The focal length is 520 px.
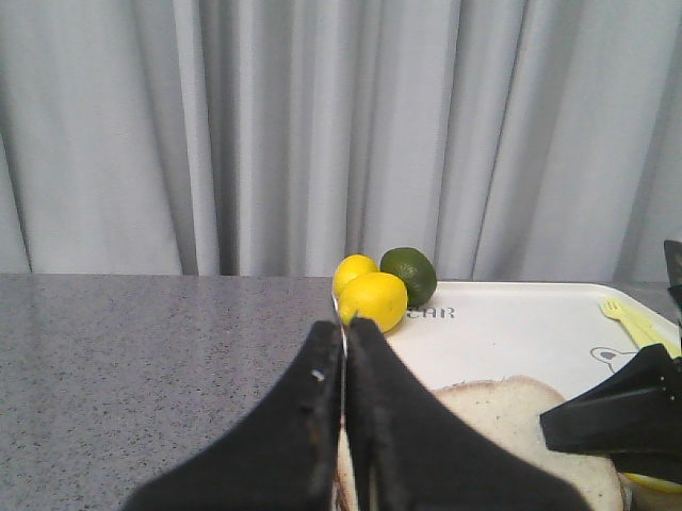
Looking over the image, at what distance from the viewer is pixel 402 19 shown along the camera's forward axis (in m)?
0.640

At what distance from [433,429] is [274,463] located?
0.022 m

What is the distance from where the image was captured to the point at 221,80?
2.176ft

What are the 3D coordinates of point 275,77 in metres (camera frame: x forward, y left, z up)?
(0.666, 0.084, 0.197)

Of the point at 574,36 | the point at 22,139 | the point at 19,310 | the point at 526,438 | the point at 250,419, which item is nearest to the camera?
the point at 250,419

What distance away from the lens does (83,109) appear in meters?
0.626

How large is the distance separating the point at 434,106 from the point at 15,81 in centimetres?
50.7

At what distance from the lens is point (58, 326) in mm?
548

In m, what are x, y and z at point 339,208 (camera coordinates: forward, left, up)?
(0.701, 0.003, 0.032)

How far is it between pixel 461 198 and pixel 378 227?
0.392 feet

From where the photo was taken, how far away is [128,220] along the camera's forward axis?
67.1 centimetres

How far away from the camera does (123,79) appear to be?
0.618 metres

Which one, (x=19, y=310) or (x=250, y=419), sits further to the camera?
(x=19, y=310)

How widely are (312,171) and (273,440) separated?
2.084 ft

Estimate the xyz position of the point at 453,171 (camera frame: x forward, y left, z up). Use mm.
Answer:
(706, -151, 81)

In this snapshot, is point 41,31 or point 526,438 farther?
point 41,31

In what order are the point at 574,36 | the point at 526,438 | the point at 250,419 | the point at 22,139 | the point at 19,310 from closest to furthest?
the point at 250,419 < the point at 526,438 < the point at 19,310 < the point at 22,139 < the point at 574,36

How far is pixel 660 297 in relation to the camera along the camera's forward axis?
687 millimetres

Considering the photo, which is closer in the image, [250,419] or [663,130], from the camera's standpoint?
[250,419]

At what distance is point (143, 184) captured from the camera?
661 mm

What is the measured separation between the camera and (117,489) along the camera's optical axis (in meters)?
0.339

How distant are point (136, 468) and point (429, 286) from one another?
355 millimetres

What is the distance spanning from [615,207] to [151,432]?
25.91 inches
